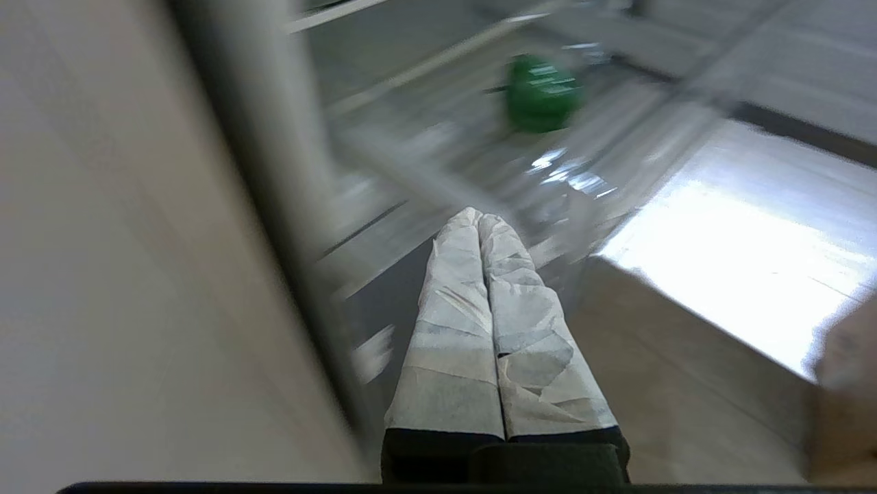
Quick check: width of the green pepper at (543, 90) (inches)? about 3.3 inches
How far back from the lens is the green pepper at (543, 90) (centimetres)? about 51.4 centimetres
